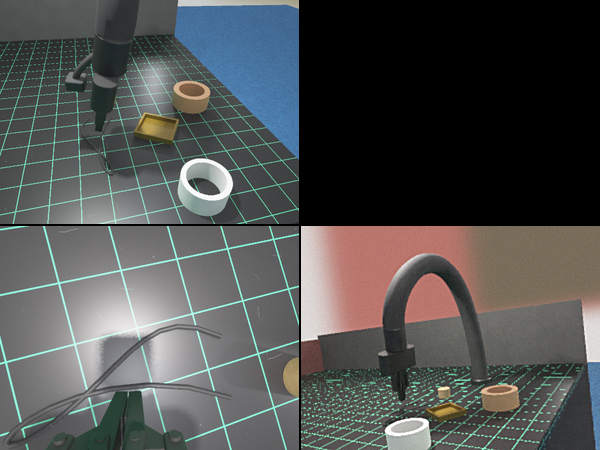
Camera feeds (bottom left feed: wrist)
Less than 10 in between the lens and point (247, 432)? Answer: yes
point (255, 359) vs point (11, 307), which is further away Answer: point (255, 359)
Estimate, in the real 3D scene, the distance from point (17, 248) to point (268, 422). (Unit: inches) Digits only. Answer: 11.3
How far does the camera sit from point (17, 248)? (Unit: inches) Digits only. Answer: 5.6
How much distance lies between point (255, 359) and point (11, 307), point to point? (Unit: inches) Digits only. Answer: 9.1
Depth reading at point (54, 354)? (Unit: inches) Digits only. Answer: 5.5
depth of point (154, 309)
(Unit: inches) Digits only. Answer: 6.1
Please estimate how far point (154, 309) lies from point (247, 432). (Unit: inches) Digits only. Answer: 6.0
